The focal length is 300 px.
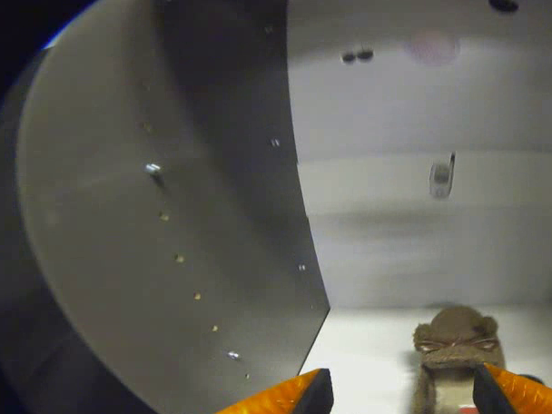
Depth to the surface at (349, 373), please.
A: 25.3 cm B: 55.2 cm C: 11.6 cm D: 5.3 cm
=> A: 25.3 cm
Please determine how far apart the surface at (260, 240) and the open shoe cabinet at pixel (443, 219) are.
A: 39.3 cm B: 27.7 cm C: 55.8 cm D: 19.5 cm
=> D: 19.5 cm
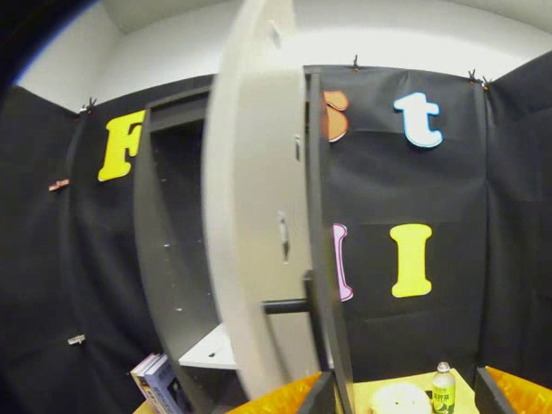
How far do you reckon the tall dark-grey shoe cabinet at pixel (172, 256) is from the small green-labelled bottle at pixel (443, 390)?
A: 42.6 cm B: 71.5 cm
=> B: 71.5 cm
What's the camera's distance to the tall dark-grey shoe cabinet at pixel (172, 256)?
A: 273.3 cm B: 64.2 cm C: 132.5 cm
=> B: 64.2 cm
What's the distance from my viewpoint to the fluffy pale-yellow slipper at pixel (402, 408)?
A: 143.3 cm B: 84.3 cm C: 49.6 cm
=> C: 49.6 cm
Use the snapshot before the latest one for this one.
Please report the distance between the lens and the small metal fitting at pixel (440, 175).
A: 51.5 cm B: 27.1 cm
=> B: 27.1 cm
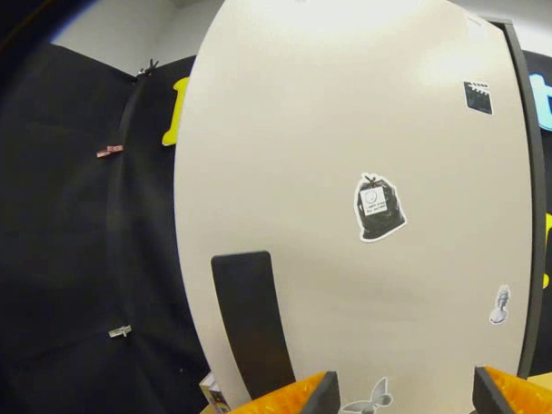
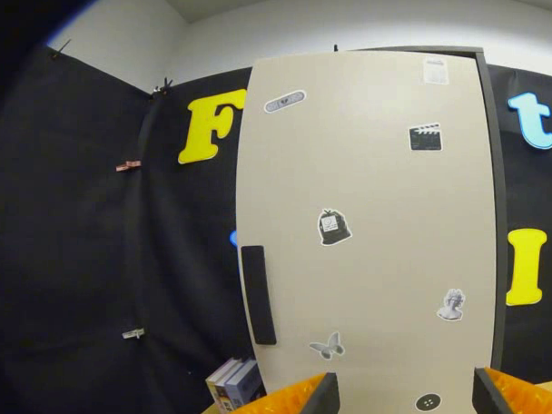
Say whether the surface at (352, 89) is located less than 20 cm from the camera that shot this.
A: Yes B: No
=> B: No
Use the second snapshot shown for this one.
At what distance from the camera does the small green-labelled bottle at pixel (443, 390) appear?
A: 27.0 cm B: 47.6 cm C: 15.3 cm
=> B: 47.6 cm
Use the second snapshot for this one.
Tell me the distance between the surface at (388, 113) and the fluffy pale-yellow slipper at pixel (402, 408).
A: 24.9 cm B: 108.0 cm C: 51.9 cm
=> B: 108.0 cm
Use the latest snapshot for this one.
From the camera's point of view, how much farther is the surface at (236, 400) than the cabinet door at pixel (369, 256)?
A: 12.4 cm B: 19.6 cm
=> B: 19.6 cm
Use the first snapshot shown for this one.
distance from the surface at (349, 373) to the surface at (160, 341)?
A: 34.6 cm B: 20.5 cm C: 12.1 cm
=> B: 20.5 cm
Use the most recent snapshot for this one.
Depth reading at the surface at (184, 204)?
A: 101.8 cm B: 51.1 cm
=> A: 101.8 cm
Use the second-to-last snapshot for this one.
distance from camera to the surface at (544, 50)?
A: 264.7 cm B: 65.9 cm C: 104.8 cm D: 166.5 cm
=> B: 65.9 cm
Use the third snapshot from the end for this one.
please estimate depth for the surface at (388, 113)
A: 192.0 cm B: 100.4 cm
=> B: 100.4 cm
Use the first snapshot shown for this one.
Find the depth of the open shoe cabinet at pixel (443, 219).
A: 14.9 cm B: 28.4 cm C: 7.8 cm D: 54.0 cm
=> B: 28.4 cm
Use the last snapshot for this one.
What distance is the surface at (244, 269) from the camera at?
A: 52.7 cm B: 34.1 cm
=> B: 34.1 cm
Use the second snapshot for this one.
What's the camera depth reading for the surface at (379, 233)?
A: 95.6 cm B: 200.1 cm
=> A: 95.6 cm
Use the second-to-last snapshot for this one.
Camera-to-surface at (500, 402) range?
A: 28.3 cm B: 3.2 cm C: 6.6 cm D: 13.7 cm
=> C: 6.6 cm
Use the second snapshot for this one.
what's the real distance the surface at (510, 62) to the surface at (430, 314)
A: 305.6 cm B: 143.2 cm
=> B: 143.2 cm
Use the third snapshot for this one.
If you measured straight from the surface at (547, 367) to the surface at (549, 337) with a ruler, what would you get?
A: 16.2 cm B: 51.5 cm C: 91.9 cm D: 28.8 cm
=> A: 16.2 cm
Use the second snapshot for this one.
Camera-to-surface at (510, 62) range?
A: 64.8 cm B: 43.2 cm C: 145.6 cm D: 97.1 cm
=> D: 97.1 cm
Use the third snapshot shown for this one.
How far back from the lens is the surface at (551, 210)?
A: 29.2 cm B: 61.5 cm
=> B: 61.5 cm
